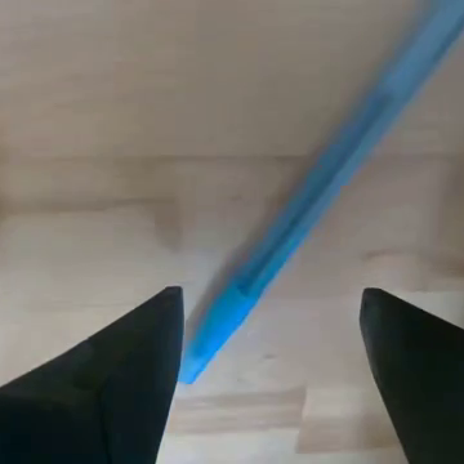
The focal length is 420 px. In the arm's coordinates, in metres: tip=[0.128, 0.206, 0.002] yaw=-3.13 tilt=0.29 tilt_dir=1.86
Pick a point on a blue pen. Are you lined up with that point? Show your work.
Blue pen: pixel (270, 249)
Going straight down, the gripper lands at: (270, 275)
Gap right in the image ≈ 0.000 m
Gap up in the image ≈ 0.009 m
Image right, in the arm's axes = (cos(yaw), sin(yaw)) = (cos(-3.13), sin(-3.13)) = (-1.000, -0.012)
Image up, in the arm's axes = (-sin(yaw), cos(yaw)) = (0.012, -1.000)
Move = gap right × image right + gap up × image up = 0.000 × (-1.000, -0.012) + 0.009 × (0.012, -1.000) = (0.000, -0.009) m
Goal = tip + move = (0.128, 0.206) + (0.000, -0.009) = (0.128, 0.197) m
Length of the move = √(0.000² + (-0.009)²) = 0.009 m
Lined up (within 0.02 m)? 0.009 < 0.02, so yes
